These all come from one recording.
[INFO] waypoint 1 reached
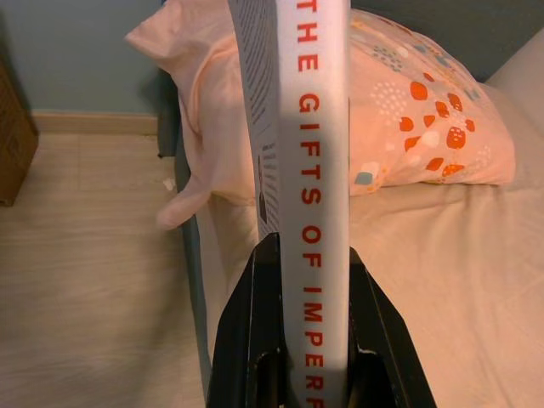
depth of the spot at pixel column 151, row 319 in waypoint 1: 81.4 cm
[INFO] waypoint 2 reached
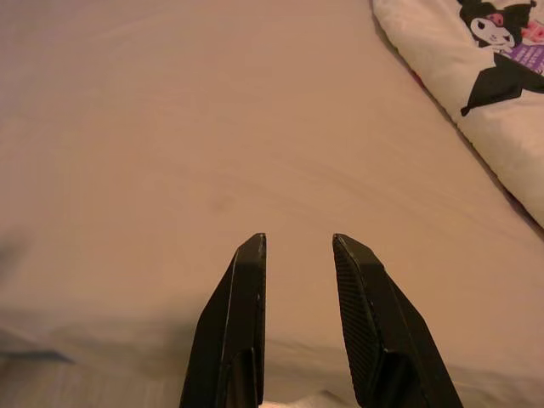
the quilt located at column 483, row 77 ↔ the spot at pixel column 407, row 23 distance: 21.1 cm
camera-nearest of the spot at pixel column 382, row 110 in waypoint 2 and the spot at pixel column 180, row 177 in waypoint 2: the spot at pixel column 180, row 177 in waypoint 2
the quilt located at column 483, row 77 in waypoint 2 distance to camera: 58.7 cm
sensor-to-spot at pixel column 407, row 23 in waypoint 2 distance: 70.7 cm
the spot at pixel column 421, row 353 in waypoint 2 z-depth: 6.6 cm
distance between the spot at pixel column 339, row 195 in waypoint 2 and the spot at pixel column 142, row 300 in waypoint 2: 29.2 cm
